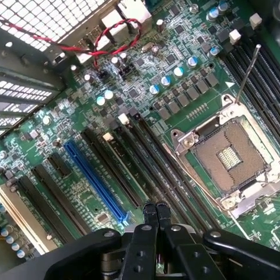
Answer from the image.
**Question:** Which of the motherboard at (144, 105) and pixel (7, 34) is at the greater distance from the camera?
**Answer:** It's the motherboard at (144, 105).

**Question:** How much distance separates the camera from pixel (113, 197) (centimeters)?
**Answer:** 22.3 centimeters.

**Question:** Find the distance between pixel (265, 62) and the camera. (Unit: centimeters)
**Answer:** Roughly 20.6 centimeters.

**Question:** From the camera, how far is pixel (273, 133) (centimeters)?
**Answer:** Depth: 20.8 centimeters.

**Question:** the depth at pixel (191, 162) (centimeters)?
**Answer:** 21.8 centimeters, roughly.

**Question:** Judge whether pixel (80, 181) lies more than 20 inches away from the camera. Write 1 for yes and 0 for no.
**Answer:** 0

